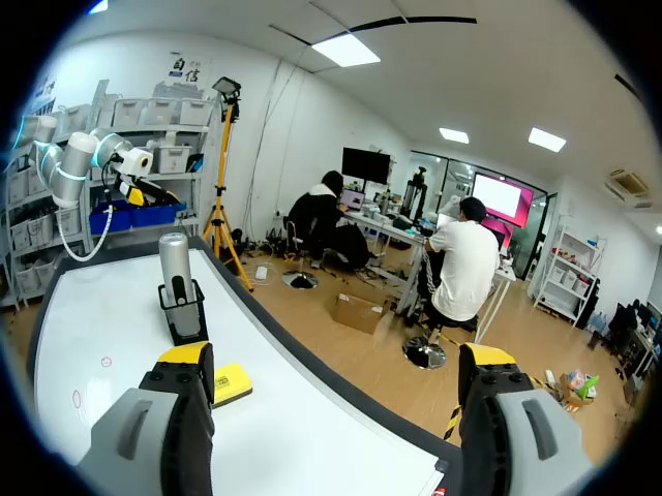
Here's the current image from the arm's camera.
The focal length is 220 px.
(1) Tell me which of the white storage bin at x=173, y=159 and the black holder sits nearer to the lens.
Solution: The black holder.
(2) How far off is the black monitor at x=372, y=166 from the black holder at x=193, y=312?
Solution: Around 2433 mm.
